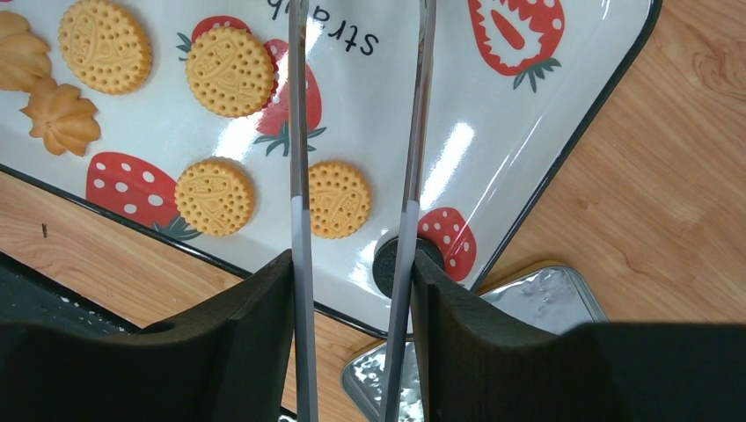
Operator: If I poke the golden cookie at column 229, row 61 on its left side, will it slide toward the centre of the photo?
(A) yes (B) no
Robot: (A) yes
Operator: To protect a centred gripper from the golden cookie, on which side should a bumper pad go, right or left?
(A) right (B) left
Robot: (B) left
